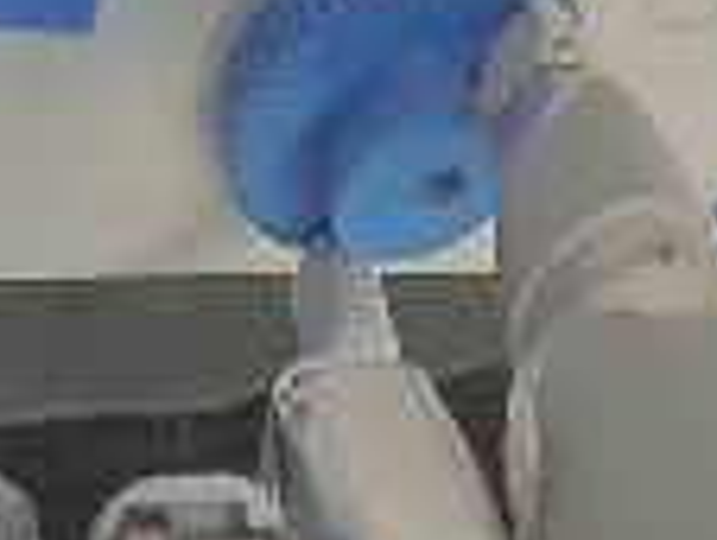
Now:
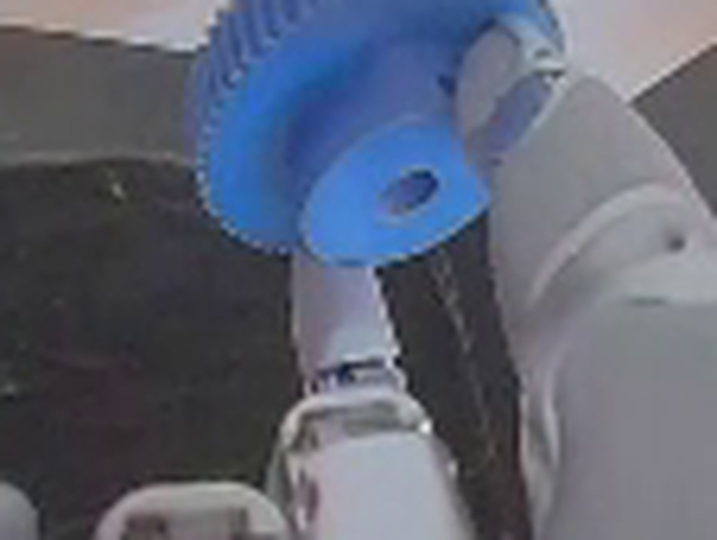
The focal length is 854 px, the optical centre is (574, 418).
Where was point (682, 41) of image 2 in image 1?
out of view
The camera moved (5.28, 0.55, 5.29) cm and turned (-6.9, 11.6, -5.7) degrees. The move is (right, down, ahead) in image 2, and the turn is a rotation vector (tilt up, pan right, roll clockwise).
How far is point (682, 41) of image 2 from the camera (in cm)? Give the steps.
In image 1: out of view, so can't triangulate
Estimated depth ~ 31.1 cm
